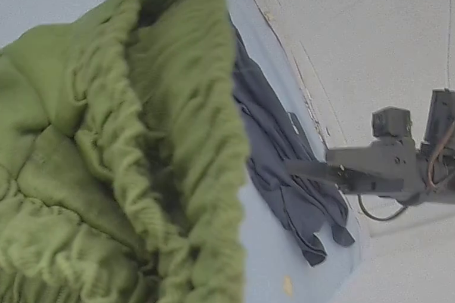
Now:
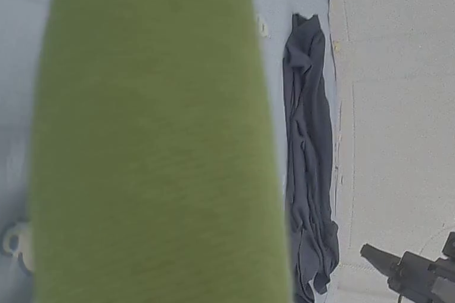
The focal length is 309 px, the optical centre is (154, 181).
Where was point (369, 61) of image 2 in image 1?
[305, 14]
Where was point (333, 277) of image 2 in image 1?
[356, 226]
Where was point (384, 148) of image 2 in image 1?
[354, 84]
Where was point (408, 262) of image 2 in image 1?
[333, 156]
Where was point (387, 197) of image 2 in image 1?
hidden
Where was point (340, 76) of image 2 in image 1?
[286, 41]
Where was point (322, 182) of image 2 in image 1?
[288, 137]
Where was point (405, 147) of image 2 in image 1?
[373, 73]
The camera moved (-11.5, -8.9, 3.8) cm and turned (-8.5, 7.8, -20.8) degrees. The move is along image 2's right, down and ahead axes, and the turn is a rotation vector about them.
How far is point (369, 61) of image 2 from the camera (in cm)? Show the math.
In image 1: (305, 14)
Lens distortion: too large to triangulate
Depth ≈ 76.0 cm
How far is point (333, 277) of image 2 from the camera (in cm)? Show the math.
In image 1: (356, 226)
Lens distortion: too large to triangulate
Depth ≈ 78.2 cm
